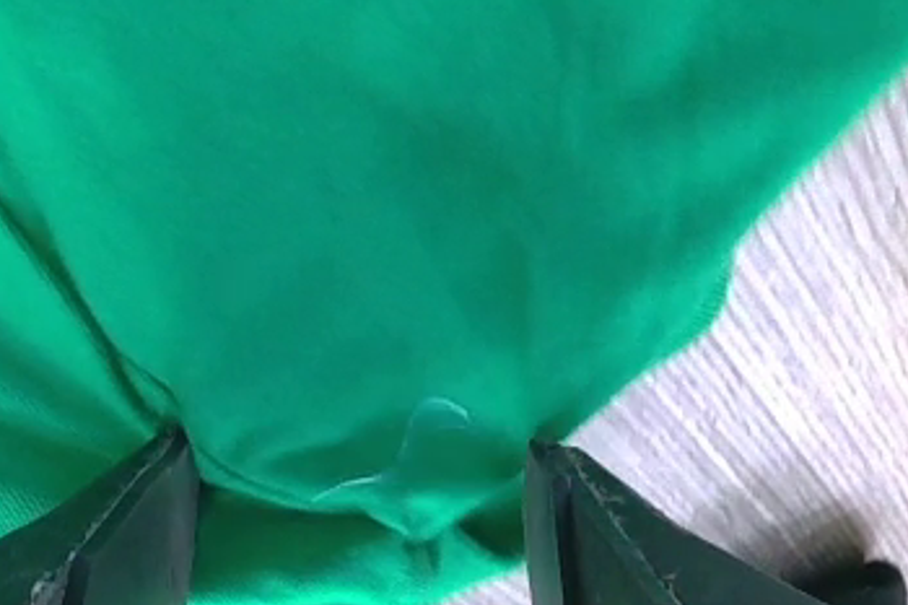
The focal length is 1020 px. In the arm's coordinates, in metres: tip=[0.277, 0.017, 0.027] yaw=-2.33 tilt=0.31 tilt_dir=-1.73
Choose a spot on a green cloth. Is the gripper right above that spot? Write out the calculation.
Green cloth: at (320, 94)
Going straight down, the gripper lands at: (358, 442)
Gap right in the picture ≈ -0.003 m
Gap up in the picture ≈ 0.054 m
Picture right, in the arm's axes = (cos(yaw), sin(yaw)) = (cos(-2.33), sin(-2.33)) = (-0.688, -0.725)
Picture up, in the arm's axes = (-sin(yaw), cos(yaw)) = (0.725, -0.688)
Move = gap right × picture right + gap up × picture up = -0.003 × (-0.688, -0.725) + 0.054 × (0.725, -0.688) = (0.041, -0.035) m
Target = tip + move = (0.277, 0.017) + (0.041, -0.035) = (0.318, -0.018) m
Distance to move = √(0.041² + (-0.035)²) = 0.054 m
Lined up (within 0.02 m)? 0.054 ≥ 0.02, so no
